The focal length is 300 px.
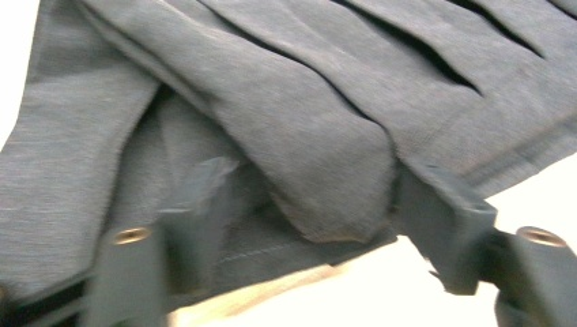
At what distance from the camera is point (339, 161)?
0.101m

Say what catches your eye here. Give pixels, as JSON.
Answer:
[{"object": "cloth", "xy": [286, 130]}]

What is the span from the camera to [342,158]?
101mm
